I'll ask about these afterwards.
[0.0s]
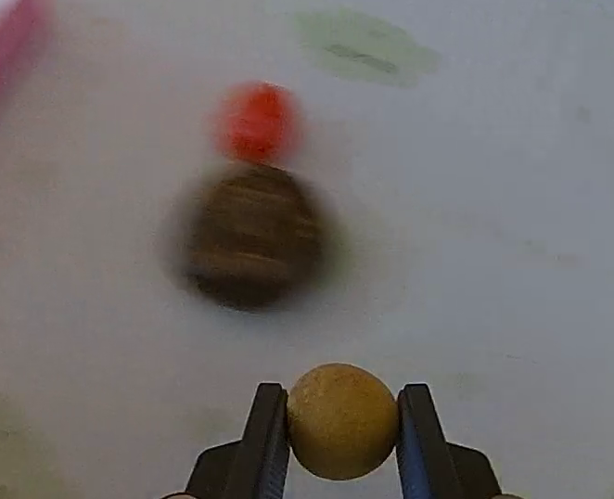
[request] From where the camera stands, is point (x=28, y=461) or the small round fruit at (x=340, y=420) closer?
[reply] the small round fruit at (x=340, y=420)
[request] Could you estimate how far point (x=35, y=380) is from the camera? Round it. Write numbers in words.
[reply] seven inches
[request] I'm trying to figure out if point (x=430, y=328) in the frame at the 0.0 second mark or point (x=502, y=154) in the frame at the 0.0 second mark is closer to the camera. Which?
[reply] point (x=430, y=328) in the frame at the 0.0 second mark
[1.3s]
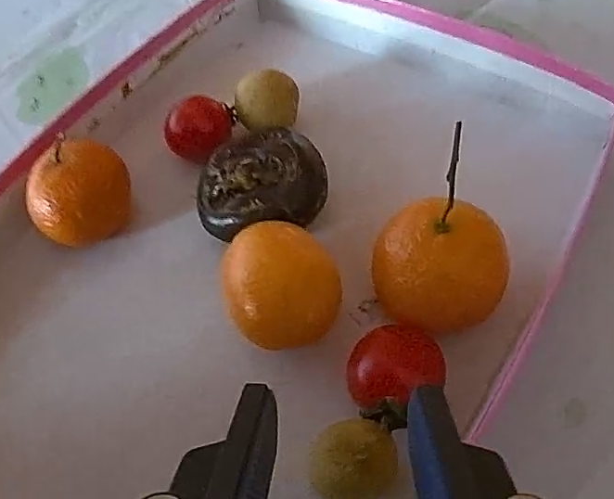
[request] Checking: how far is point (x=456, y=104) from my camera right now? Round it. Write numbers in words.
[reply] nine inches
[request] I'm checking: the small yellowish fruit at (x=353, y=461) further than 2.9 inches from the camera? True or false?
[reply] true
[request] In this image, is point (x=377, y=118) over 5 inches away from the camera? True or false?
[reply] true
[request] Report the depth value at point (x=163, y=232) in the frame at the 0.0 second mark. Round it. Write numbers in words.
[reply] seven inches
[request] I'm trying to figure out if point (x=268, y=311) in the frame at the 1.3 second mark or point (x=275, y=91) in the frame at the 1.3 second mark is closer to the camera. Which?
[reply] point (x=268, y=311) in the frame at the 1.3 second mark
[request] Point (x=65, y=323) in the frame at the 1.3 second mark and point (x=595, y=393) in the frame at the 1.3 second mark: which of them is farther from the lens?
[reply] point (x=65, y=323) in the frame at the 1.3 second mark
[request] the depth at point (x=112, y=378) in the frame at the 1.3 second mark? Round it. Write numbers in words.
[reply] seven inches
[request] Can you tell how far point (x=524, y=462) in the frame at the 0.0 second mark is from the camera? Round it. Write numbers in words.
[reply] six inches
